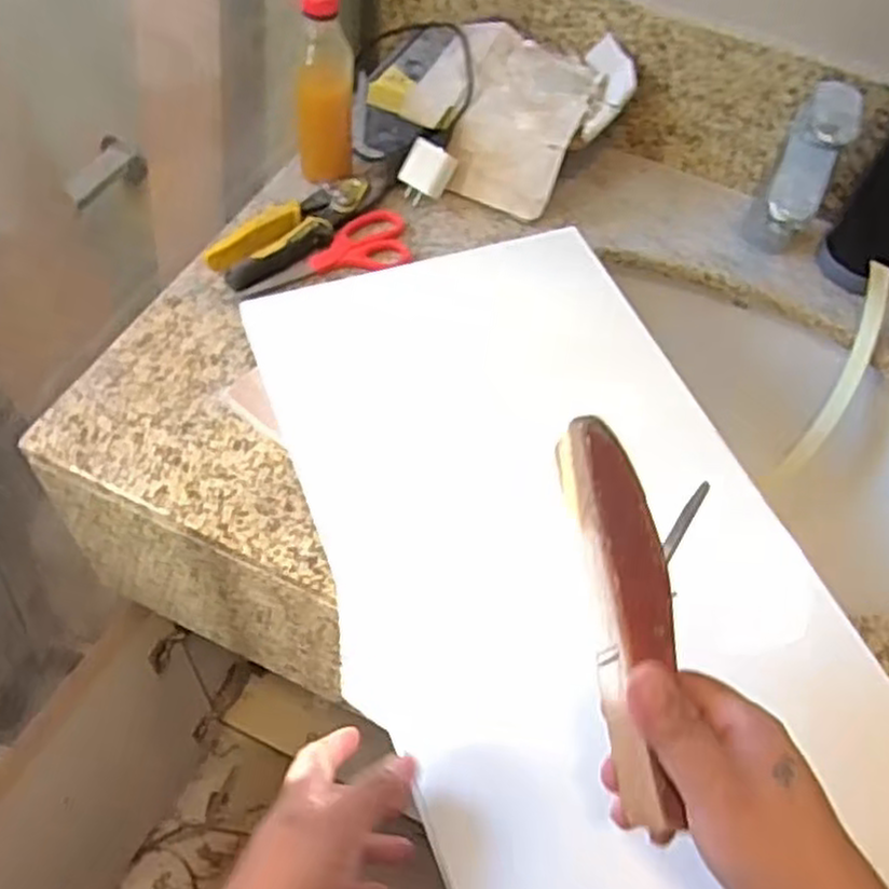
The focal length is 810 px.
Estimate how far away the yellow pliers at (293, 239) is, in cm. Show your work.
Edges: (211, 269), (398, 156)
True size across the view ≈ 20.0 cm
Apparent size = √((398 - 211)² + (269 - 156)²) = 218 px
Distance = focal length × true size / apparent size = 810 × 20.0 / 218 = 74.3 cm
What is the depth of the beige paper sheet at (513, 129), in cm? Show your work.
Edges: (549, 50), (484, 205)
True size across the view ≈ 16.5 cm
Apparent size = √((549 - 484)² + (205 - 50)²) = 168 px
Distance = focal length × true size / apparent size = 810 × 16.5 / 168 = 79.6 cm
